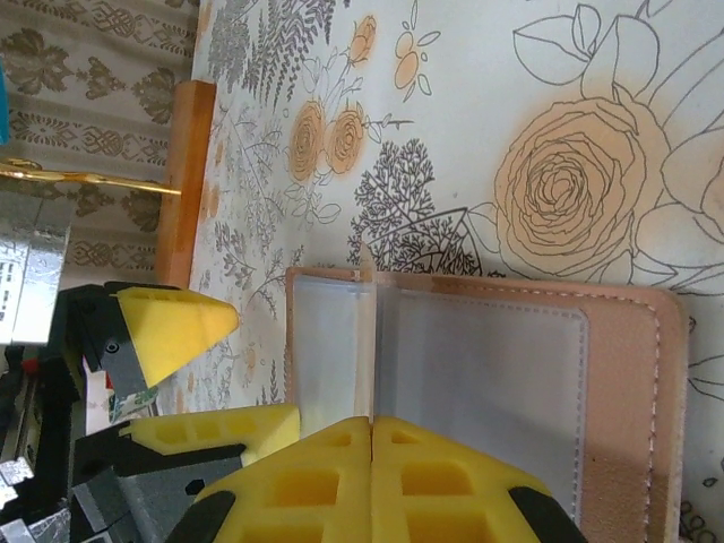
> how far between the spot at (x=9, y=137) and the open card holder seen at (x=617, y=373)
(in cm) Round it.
Close to 63 cm.
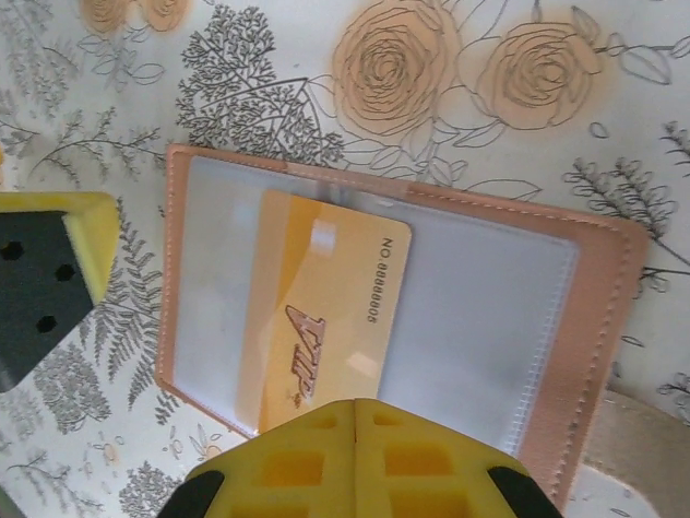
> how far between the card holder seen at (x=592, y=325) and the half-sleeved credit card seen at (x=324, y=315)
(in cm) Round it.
Close to 8 cm.
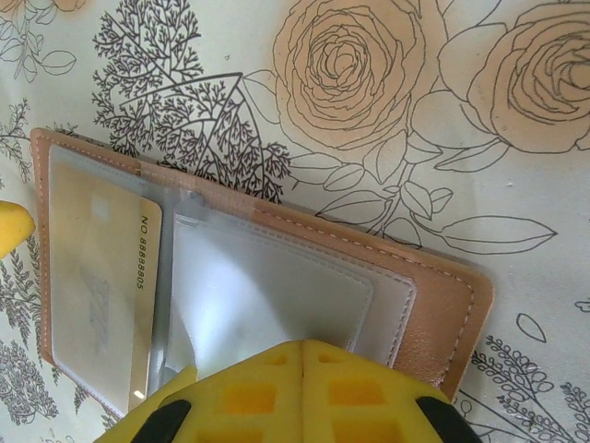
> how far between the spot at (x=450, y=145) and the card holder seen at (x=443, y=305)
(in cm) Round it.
Close to 3 cm.
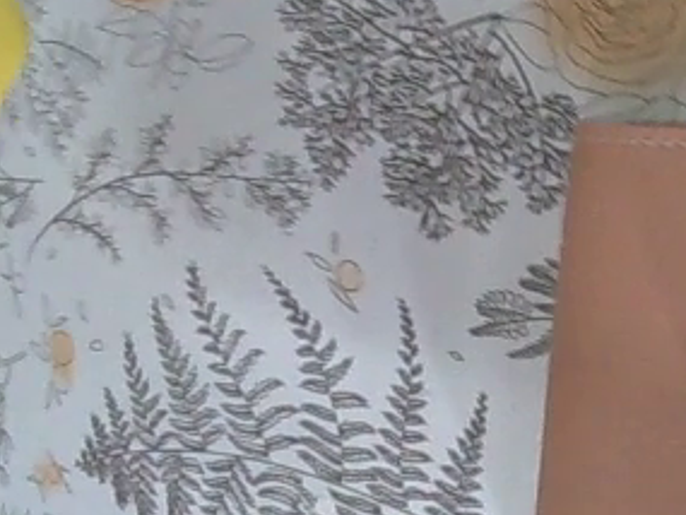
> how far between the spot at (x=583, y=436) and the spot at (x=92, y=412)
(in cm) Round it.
Close to 18 cm.
